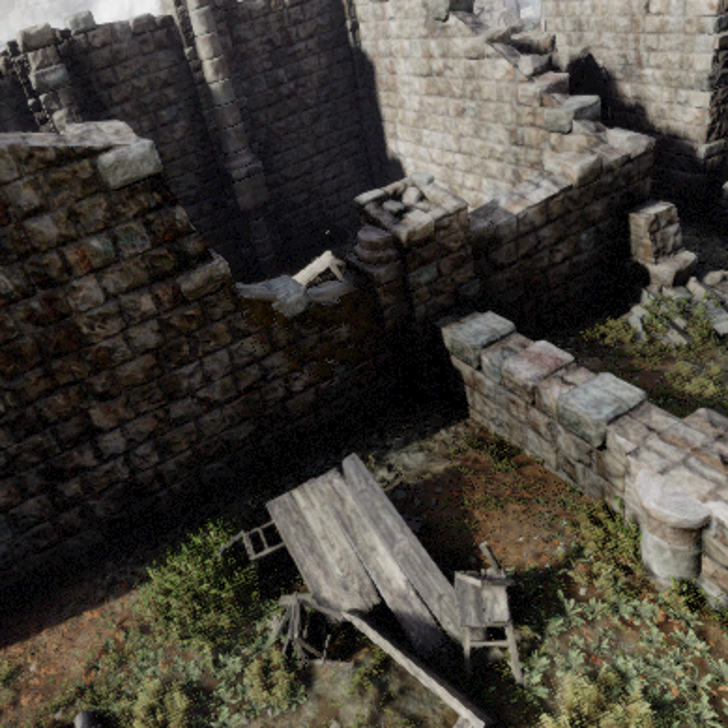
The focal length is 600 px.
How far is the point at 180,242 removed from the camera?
7.97m

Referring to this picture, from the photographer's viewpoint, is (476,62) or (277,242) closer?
(476,62)

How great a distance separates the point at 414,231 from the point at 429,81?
310 inches

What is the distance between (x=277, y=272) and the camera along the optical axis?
18.5 meters

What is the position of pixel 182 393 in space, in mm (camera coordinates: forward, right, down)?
(9029, -2812, 425)

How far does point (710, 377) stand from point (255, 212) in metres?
12.3

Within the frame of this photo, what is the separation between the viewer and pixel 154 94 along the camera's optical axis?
15106 mm

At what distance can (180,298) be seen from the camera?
834 centimetres

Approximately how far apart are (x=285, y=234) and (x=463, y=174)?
6129mm

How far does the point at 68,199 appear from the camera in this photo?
698cm

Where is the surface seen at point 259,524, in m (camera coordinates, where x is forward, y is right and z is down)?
(9.47, -1.67, 2.43)

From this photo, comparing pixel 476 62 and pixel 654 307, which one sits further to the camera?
pixel 476 62

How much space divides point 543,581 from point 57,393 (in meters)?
6.74

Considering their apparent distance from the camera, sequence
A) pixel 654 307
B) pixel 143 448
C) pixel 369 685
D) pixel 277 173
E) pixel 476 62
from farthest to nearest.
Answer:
pixel 277 173 → pixel 476 62 → pixel 654 307 → pixel 143 448 → pixel 369 685

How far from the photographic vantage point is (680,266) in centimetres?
1220

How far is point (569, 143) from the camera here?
493 inches

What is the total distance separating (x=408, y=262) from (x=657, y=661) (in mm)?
5890

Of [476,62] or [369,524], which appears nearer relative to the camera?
[369,524]

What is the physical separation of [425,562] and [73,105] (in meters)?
12.9

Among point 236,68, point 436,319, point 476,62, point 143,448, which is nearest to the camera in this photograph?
point 143,448

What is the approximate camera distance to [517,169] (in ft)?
46.3

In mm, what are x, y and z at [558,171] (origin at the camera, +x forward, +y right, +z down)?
(11372, 3593, -3673)

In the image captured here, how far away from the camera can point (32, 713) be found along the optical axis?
24.4 ft
